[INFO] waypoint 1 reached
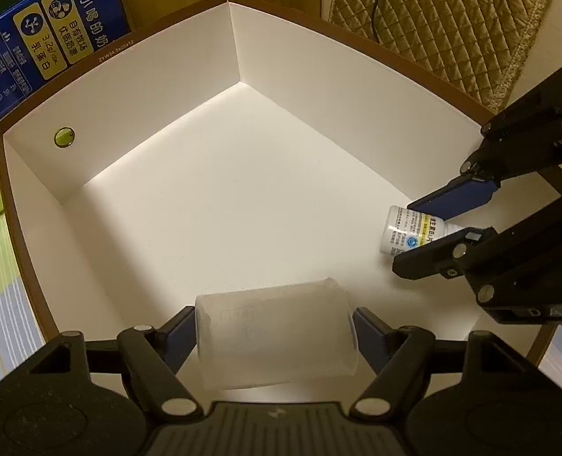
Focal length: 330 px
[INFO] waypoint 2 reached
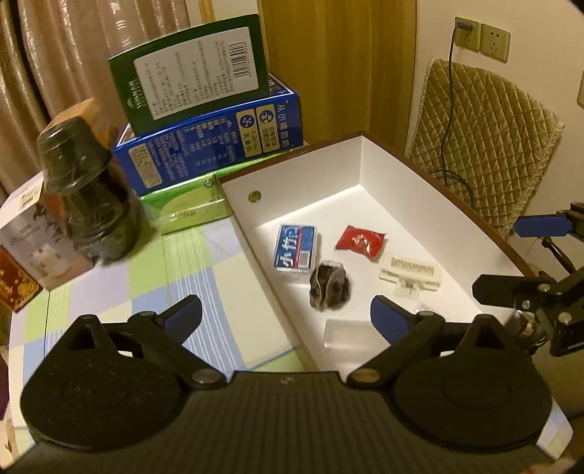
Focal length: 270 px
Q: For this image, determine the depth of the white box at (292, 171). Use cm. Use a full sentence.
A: The white box at (292, 171) lies at roughly 40.3 cm from the camera.
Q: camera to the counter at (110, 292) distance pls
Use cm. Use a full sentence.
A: The camera sees the counter at (110, 292) at a depth of 38.6 cm.
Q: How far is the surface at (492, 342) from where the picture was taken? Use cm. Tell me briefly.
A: The depth of the surface at (492, 342) is 6.4 cm.
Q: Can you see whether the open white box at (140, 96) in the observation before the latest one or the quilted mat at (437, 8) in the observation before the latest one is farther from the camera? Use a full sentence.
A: Of the two, the open white box at (140, 96) in the observation before the latest one and the quilted mat at (437, 8) in the observation before the latest one, the farther is the quilted mat.
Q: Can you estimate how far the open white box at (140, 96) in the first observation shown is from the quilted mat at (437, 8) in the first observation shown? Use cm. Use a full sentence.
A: From the quilted mat at (437, 8) in the first observation shown to the open white box at (140, 96) in the first observation shown it is 53.1 cm.
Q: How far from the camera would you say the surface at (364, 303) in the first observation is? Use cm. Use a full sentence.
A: The depth of the surface at (364, 303) in the first observation is 22.6 cm.
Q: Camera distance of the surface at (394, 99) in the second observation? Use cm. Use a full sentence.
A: The range from the camera to the surface at (394, 99) in the second observation is 74.6 cm.
